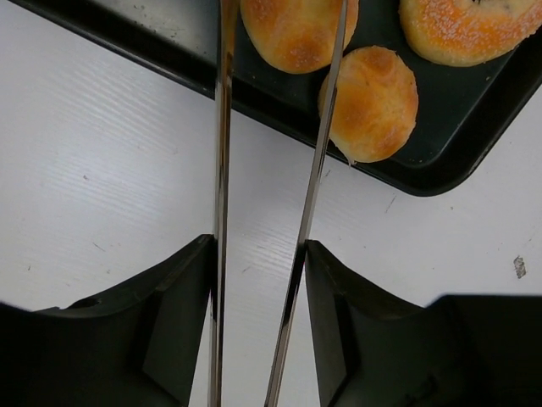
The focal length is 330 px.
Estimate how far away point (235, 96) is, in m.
0.201
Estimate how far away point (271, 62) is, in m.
0.188
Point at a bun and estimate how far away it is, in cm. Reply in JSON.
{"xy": [288, 35], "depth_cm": 17.5}
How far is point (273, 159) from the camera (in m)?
0.242
